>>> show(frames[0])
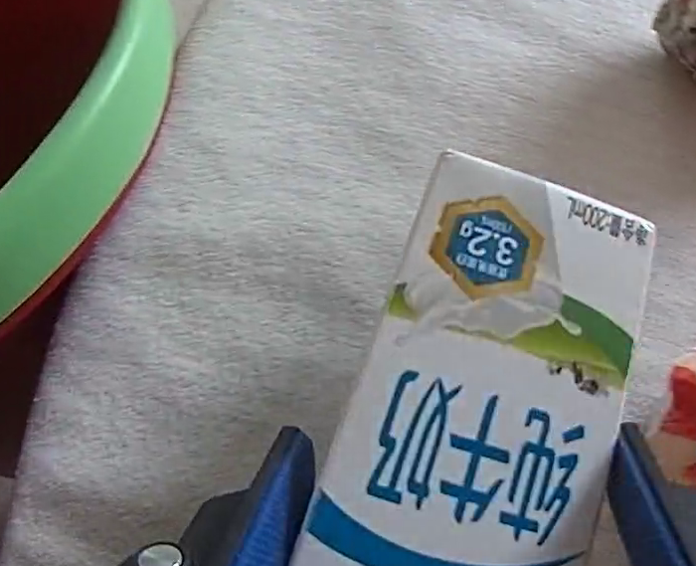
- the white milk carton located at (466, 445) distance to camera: 106 mm
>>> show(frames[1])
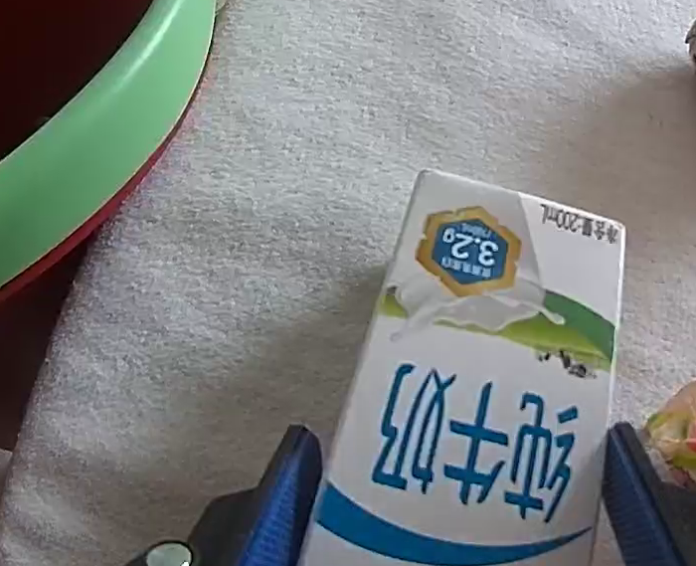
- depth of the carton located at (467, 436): 108 mm
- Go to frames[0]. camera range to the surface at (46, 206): 146 mm
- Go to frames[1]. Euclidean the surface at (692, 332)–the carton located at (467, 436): 112 mm
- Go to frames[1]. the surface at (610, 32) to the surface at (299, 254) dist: 165 mm
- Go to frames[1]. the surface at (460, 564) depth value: 97 mm
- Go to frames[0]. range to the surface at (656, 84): 218 mm
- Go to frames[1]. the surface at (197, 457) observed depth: 147 mm
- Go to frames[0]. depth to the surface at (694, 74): 217 mm
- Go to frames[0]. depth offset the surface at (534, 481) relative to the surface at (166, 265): -73 mm
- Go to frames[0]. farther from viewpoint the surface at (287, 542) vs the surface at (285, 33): the surface at (285, 33)
